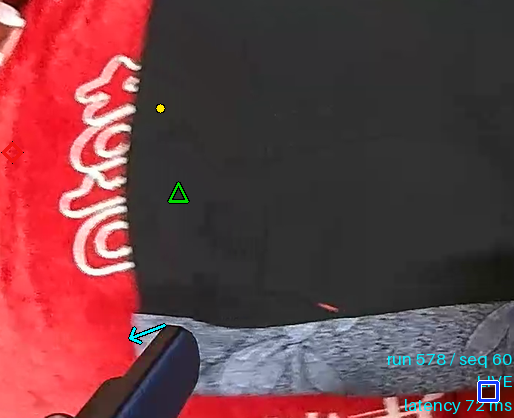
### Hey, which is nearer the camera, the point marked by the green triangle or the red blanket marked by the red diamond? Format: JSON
{"value": "point marked by the green triangle"}

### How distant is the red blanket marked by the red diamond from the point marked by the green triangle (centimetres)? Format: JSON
{"value_cm": 20.6}

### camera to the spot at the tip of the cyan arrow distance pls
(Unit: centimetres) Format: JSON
{"value_cm": 32.3}

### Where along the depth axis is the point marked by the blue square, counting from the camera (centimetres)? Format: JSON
{"value_cm": 26.4}

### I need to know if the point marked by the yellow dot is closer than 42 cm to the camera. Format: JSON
{"value": true}

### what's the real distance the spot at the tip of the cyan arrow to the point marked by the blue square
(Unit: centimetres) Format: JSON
{"value_cm": 25.7}

